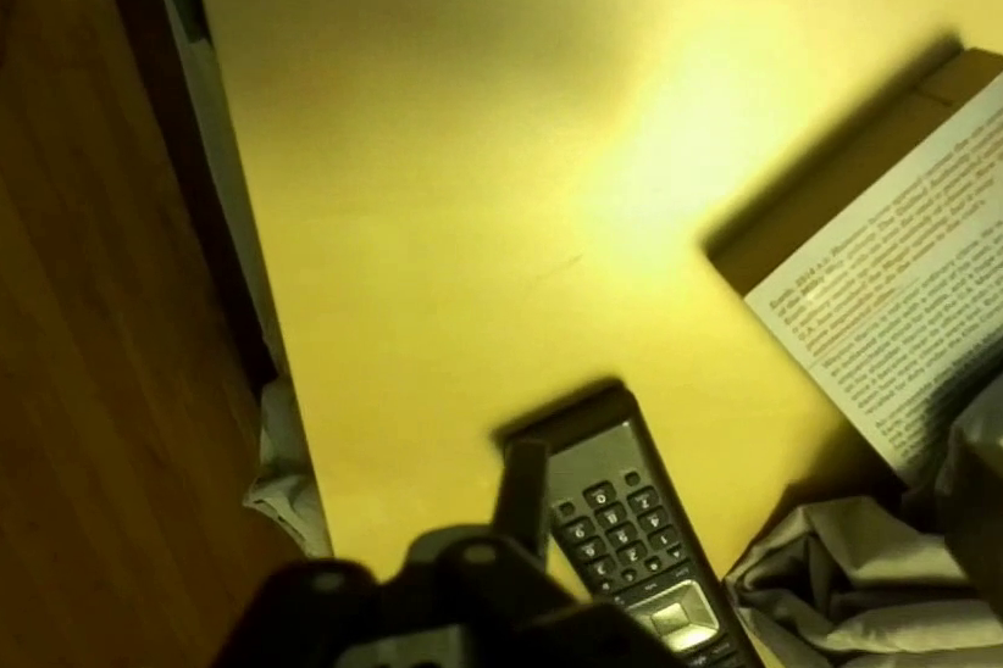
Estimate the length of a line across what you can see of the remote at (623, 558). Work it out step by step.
Actual size: about 4.5 cm
Edges: (581, 579), (690, 527)
Size in the image = sqrt((690 - 581)^2 + (579 - 527)^2) = 121 px
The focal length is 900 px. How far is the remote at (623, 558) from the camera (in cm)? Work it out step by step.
Depth = focal length * actual size / size in the image = 900 * 4.5 / 121 = 33.5 cm
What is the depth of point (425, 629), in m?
0.113
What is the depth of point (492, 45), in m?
0.264
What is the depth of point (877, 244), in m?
0.284
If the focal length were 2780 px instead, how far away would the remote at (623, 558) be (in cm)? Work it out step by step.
Depth = focal length * actual size / size in the image = 2780 * 4.5 / 121 = 103.4 cm
